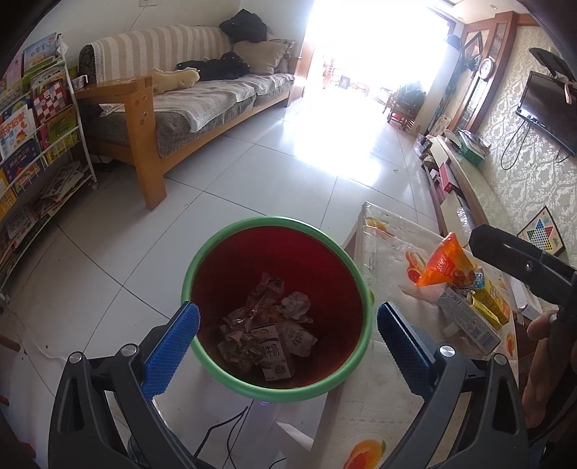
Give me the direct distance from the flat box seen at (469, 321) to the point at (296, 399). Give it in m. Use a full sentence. The vector from the flat box seen at (469, 321) to the point at (296, 399) has a length of 0.302 m.
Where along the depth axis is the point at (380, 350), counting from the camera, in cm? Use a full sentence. The z-distance from the camera to the point at (380, 350) is 26.6 cm.
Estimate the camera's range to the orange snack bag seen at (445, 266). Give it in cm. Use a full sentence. The orange snack bag seen at (445, 266) is at a depth of 30.7 cm.
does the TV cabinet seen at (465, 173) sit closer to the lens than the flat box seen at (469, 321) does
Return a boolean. False
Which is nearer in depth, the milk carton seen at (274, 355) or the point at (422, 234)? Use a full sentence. When the milk carton seen at (274, 355) and the point at (422, 234) are compared by distance to the camera, the closer is the milk carton seen at (274, 355).
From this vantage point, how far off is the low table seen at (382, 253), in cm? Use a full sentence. Seen from the camera, the low table seen at (382, 253) lies at a depth of 38.2 cm.
